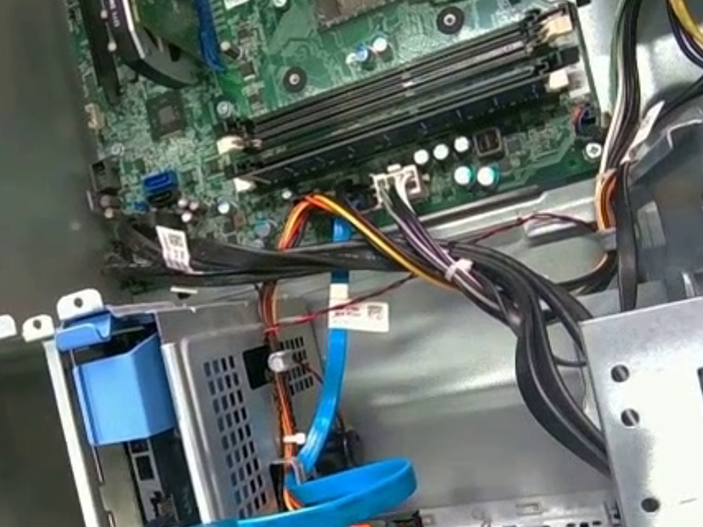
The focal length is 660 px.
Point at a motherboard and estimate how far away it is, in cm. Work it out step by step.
Location: (265, 66)
Opposite edges: (83, 87), (591, 87)
Size in the image = 591 − 83 = 508 px
Actual size ≈ 25.6 cm
Distance from the camera = focal length × actual size ÷ size in the image = 660 × 25.6 ÷ 508 = 33.3 cm
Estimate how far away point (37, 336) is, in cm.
20.8
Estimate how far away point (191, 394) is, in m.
0.212
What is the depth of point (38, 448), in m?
0.279
